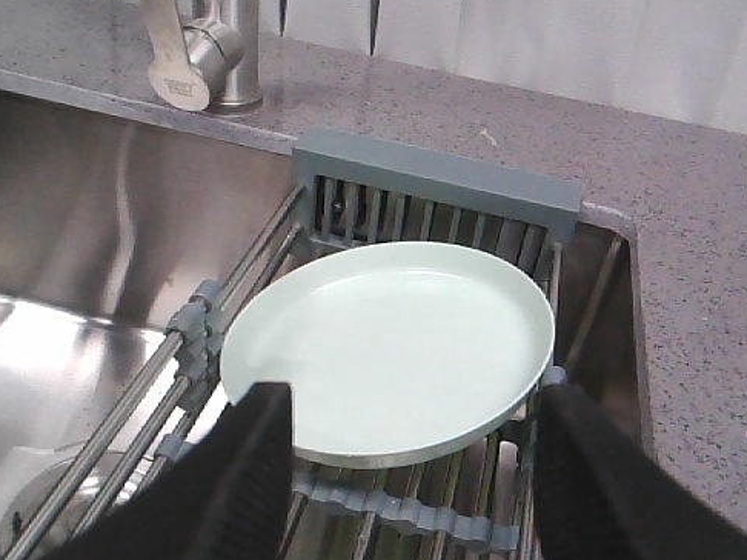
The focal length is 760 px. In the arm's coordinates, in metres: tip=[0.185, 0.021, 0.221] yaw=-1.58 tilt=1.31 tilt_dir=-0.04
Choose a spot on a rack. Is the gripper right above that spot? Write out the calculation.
Rack: at (437, 186)
Spot straight below the gripper: below the image
Offset right in the image ≈ 0.034 m
Offset up in the image ≈ 0.349 m
Image right, in the arm's axes = (cos(yaw), sin(yaw)) = (cos(-1.58), sin(-1.58)) = (-0.009, -1.000)
Image up, in the arm's axes = (-sin(yaw), cos(yaw)) = (1.000, -0.009)
Move = offset right · image right + offset up · image up = 0.034 · (-0.009, -1.000) + 0.349 · (1.000, -0.009) = (0.349, -0.037) m
New position = tip + move = (0.185, 0.021) + (0.349, -0.037) = (0.534, -0.016) m
Length of the move = √(0.349² + (-0.037)²) = 0.351 m
Lined up (within 0.02 m)? 0.351 ≥ 0.02, so no
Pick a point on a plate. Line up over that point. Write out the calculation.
Plate: at (392, 350)
Spot straight below the gripper: below the image
Offset right in the image ≈ 0.013 m
Offset up in the image ≈ 0.240 m
Image right, in the arm's axes = (cos(yaw), sin(yaw)) = (cos(-1.58), sin(-1.58)) = (-0.009, -1.000)
Image up, in the arm's axes = (-sin(yaw), cos(yaw)) = (1.000, -0.009)
Move = offset right · image right + offset up · image up = 0.013 · (-0.009, -1.000) + 0.240 · (1.000, -0.009) = (0.240, -0.015) m
New position = tip + move = (0.185, 0.021) + (0.240, -0.015) = (0.425, 0.006) m
Length of the move = √(0.240² + (-0.015)²) = 0.240 m
Lined up already (within 0.02 m)? 0.240 ≥ 0.02, so no
